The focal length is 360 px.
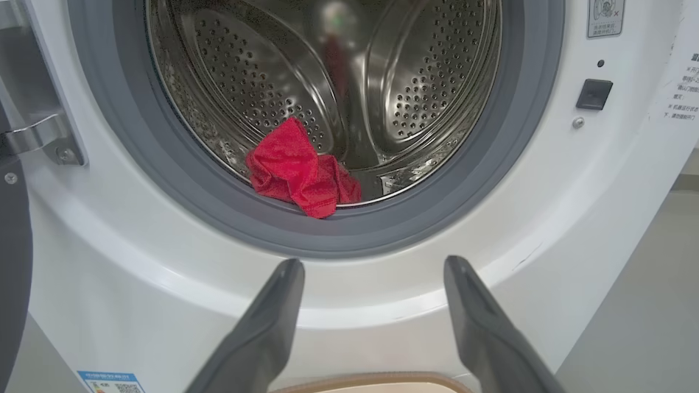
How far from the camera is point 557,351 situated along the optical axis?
0.387 meters

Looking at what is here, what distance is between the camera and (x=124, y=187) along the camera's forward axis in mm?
300

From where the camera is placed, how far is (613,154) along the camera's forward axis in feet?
0.893

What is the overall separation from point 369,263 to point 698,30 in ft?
0.978

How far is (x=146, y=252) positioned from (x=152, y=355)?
5.30 inches

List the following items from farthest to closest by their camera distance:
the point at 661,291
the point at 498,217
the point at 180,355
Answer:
1. the point at 661,291
2. the point at 180,355
3. the point at 498,217

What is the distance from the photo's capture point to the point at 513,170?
0.960ft

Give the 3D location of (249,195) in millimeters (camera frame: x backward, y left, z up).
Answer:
(-367, 99, 0)

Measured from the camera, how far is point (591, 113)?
26.6cm

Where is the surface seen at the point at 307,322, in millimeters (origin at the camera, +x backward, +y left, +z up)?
(-358, 43, -131)

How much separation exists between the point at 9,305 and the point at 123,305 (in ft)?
0.350

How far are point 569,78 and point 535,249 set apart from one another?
146 mm

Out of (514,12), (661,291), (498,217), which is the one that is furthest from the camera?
(661,291)

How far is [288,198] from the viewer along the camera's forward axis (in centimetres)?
38.2

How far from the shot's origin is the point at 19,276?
246 millimetres

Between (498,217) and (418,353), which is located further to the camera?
(418,353)

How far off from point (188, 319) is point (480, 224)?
0.296m

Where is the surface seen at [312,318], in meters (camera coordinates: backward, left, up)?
(-0.360, 0.038, -0.127)

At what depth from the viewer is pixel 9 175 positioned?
23.6 centimetres

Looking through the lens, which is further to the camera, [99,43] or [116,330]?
[116,330]

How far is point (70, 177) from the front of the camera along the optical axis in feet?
0.963

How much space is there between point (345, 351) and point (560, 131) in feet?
0.980

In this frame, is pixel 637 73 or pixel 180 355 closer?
pixel 637 73
